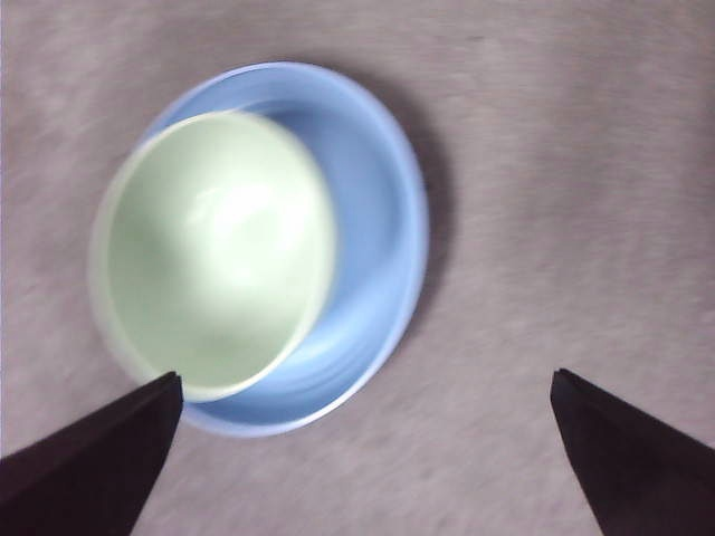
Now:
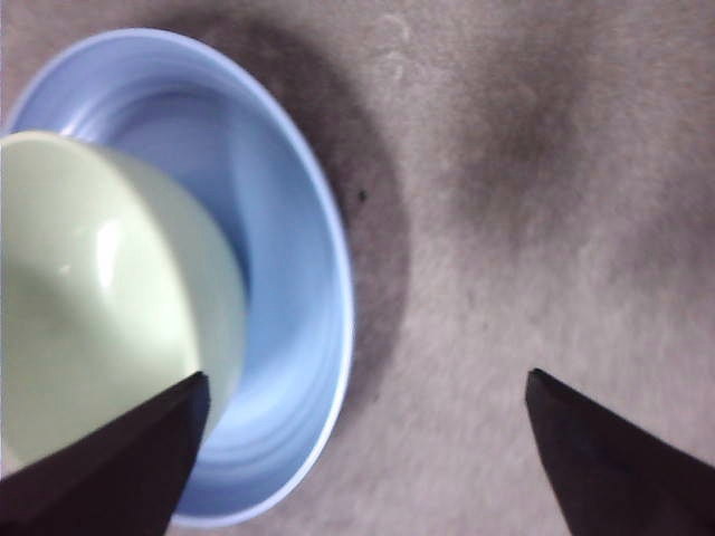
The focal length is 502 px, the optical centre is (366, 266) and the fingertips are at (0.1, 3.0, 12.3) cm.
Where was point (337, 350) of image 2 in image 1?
[398, 298]
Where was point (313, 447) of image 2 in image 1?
[363, 374]
